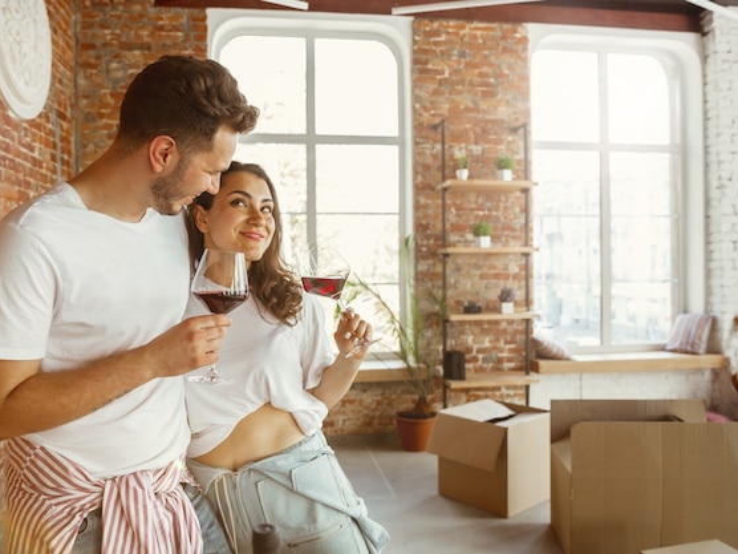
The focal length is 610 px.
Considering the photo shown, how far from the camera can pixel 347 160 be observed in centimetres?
522

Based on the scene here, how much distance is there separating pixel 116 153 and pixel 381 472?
334cm

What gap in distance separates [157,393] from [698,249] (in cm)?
559

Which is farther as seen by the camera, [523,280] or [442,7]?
[523,280]

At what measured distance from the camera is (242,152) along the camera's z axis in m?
5.06

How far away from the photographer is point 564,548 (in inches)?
112

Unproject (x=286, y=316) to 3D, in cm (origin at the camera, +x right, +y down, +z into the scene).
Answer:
(-21, 10, 158)

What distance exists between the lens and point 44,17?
12.2 feet

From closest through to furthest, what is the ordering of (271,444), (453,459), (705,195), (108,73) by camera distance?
1. (271,444)
2. (453,459)
3. (108,73)
4. (705,195)

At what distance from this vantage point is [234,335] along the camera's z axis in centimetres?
154

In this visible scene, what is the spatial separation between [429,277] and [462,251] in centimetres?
40

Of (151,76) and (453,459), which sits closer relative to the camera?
(151,76)

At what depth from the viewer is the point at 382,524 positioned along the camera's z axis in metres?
3.25

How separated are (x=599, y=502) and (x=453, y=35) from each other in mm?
3841

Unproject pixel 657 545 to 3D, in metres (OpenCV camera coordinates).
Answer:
(1.17, 1.09, 2.47)

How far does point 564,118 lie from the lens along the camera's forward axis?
5.61 m

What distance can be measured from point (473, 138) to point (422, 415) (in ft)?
7.42

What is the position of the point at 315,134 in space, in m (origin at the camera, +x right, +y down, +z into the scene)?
(-0.45, -1.20, 5.16)

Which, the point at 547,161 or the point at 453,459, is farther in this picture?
the point at 547,161

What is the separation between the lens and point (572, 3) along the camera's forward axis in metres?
5.31

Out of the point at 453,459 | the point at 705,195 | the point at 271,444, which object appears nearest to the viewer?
the point at 271,444

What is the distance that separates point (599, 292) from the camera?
18.5 feet

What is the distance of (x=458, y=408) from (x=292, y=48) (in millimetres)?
3310
